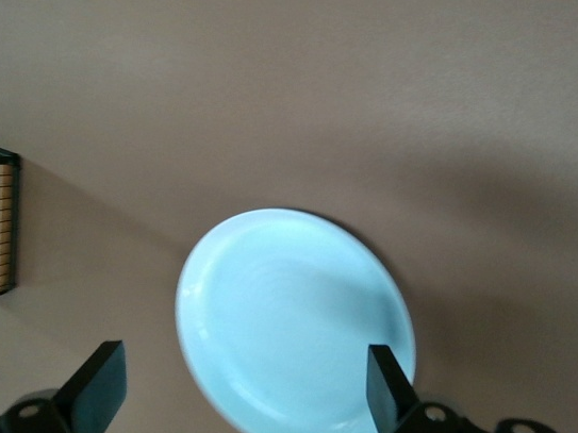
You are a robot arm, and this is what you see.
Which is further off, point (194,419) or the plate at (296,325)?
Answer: point (194,419)
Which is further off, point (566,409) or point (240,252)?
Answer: point (240,252)
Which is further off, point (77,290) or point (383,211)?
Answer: point (77,290)
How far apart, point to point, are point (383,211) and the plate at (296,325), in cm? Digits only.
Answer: 10.8
